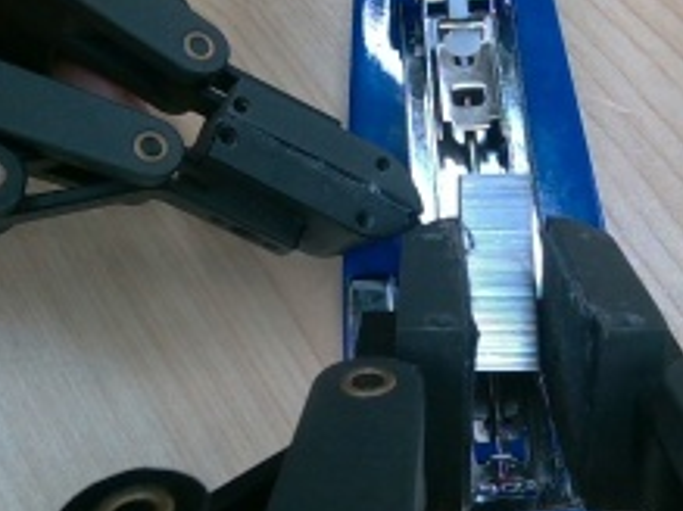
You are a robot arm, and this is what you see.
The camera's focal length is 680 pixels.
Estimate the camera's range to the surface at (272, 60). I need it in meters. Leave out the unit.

0.18

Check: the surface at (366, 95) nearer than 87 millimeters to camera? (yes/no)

no

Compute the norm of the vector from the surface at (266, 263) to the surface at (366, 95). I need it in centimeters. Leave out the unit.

4

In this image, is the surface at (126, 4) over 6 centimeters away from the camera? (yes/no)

yes

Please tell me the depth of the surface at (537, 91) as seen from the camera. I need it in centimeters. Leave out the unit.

15

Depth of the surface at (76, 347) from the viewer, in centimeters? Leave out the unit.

16

